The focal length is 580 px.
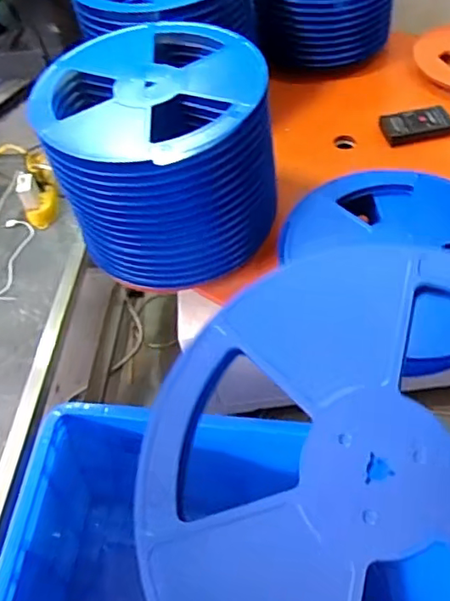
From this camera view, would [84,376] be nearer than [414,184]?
No

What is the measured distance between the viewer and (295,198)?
1099mm

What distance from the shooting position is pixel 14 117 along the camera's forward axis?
7.368ft

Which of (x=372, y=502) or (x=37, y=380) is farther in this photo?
(x=37, y=380)

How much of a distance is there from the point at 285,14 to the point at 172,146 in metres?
0.621

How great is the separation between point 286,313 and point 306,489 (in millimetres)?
124

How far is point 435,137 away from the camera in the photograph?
105.7cm

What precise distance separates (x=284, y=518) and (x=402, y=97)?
3.207ft

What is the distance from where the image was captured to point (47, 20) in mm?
1933

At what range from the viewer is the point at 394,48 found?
123.8 cm

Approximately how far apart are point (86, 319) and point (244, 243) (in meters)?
0.795

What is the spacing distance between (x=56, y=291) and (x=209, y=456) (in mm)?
389

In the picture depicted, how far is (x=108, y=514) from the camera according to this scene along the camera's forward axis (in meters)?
1.154

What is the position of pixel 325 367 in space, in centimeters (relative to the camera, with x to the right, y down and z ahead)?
(7.1, 4.7, 40.7)

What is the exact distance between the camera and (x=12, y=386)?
93.9cm

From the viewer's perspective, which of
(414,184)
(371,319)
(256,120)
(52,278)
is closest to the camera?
(371,319)

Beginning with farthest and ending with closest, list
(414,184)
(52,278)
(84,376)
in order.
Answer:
(84,376)
(52,278)
(414,184)

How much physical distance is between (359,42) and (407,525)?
1106 millimetres

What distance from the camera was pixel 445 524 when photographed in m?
0.346

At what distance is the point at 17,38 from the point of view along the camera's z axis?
6.576ft

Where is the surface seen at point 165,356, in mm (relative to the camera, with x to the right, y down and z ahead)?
(-144, 134, 1452)

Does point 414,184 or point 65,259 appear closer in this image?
point 414,184

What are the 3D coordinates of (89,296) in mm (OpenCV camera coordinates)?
(-361, -13, 1578)
